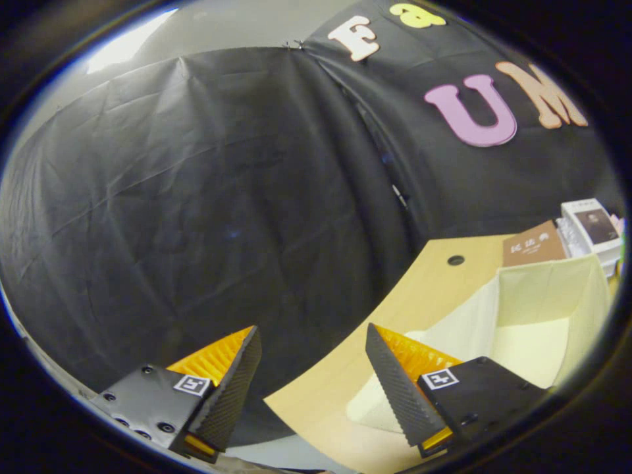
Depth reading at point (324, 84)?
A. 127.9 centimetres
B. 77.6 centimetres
B.
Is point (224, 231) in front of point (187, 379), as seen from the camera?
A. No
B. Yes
A.
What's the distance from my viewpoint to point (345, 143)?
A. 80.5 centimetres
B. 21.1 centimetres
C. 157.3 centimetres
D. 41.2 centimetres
A.
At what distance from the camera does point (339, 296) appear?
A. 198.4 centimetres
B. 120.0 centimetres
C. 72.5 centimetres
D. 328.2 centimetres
C.
